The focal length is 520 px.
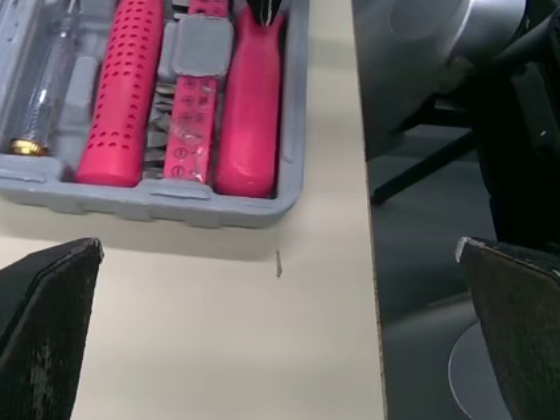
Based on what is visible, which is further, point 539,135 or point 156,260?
point 539,135

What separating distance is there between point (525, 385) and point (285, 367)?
4.17 inches

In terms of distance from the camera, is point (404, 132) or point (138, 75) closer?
point (138, 75)

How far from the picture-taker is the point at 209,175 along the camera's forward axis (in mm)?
194

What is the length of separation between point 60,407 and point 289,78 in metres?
0.16

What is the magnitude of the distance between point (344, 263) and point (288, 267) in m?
0.02

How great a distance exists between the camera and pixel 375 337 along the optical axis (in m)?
0.19

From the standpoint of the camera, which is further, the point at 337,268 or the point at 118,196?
the point at 337,268

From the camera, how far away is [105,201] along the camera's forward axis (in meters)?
0.18

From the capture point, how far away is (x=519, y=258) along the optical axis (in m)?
0.09

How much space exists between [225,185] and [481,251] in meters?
0.11

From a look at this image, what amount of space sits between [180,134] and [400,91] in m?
0.22

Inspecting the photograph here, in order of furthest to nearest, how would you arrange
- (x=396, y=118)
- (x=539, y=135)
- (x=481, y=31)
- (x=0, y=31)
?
(x=396, y=118)
(x=481, y=31)
(x=539, y=135)
(x=0, y=31)

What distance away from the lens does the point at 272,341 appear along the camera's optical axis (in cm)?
18.2

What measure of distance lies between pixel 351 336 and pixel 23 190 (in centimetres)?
12.6

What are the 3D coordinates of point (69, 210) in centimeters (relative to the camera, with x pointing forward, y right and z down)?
(18.8, -7.8, 0.0)

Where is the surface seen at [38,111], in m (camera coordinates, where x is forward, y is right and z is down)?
(0.192, -0.093, -0.038)

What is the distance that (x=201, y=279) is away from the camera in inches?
7.39

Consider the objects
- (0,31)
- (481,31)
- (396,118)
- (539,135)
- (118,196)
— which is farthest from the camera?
(396,118)

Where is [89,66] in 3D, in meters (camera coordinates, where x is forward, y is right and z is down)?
(0.205, -0.078, -0.058)

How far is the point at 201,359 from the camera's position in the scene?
175 mm

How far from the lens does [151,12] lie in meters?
0.21

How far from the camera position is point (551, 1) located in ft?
1.05
